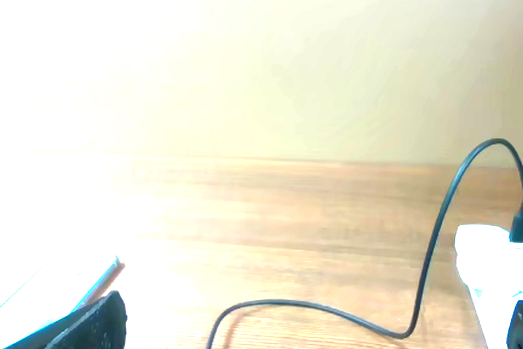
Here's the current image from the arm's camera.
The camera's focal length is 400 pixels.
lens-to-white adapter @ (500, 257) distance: 0.334 m
